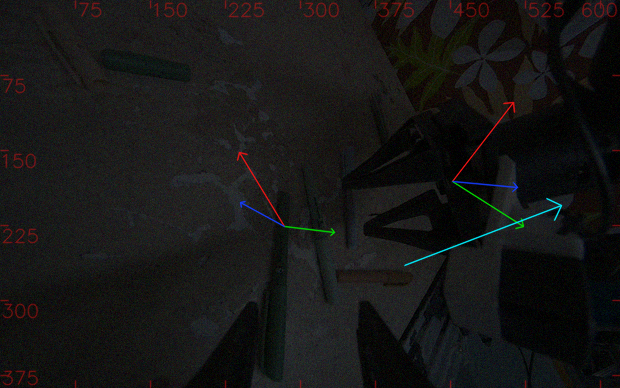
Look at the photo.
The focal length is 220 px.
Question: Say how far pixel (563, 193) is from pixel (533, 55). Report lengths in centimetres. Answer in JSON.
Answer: {"result_cm": 57}

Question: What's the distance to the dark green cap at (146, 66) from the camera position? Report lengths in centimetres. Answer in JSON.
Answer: {"result_cm": 17}

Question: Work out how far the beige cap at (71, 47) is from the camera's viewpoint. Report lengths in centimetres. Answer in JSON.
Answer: {"result_cm": 14}

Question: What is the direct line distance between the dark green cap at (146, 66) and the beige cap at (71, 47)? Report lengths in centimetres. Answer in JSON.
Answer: {"result_cm": 4}

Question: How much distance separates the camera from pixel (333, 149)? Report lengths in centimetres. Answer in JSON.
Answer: {"result_cm": 30}

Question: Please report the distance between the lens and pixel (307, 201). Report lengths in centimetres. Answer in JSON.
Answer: {"result_cm": 24}

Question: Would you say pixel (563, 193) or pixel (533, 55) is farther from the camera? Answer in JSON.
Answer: {"result": "pixel (533, 55)"}

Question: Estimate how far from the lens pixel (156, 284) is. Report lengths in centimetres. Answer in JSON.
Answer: {"result_cm": 14}

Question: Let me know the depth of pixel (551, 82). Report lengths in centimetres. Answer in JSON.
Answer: {"result_cm": 48}

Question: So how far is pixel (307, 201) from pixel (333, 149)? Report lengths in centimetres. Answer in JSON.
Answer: {"result_cm": 10}

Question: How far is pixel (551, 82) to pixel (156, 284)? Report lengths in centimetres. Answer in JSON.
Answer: {"result_cm": 77}

